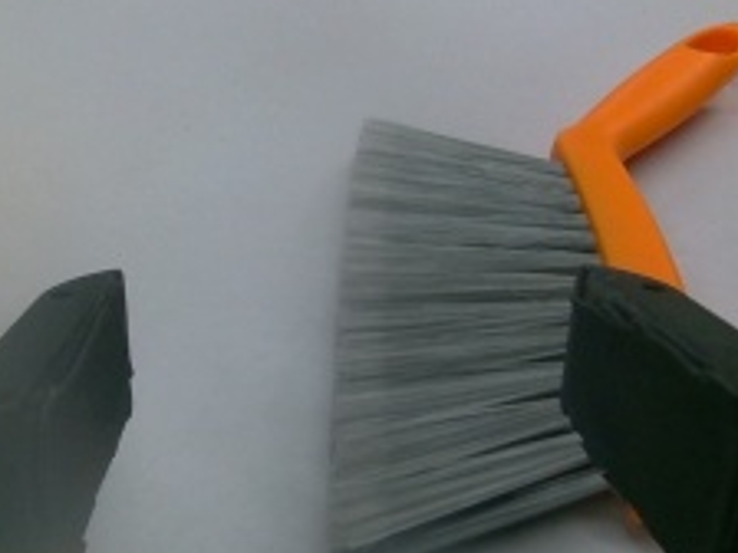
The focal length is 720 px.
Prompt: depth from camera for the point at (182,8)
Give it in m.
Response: 0.323

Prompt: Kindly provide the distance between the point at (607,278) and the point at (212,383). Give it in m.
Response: 0.100

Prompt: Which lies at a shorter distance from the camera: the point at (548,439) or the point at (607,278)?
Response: point at (607,278)

